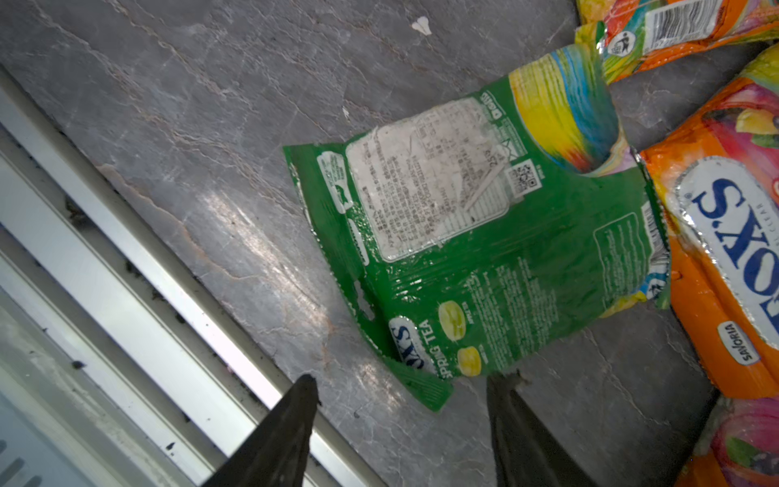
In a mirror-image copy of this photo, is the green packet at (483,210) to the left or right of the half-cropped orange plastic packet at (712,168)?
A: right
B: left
A
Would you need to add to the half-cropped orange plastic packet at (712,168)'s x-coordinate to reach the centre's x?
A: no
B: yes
A
